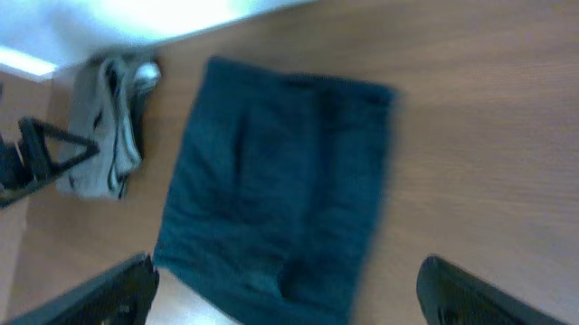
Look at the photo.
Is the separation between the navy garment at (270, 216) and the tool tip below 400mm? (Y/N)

Y

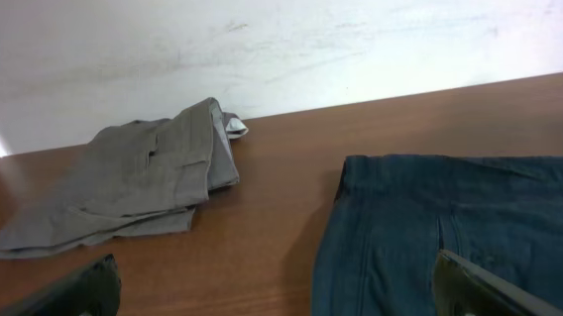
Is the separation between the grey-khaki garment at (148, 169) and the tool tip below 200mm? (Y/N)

N

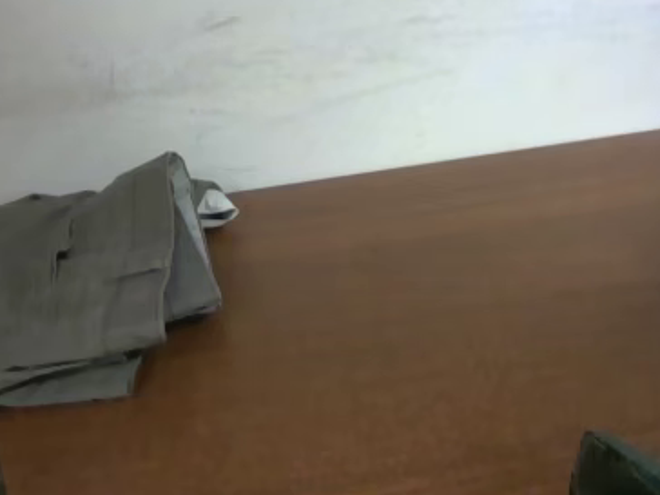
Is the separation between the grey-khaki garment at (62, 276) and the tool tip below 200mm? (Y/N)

N

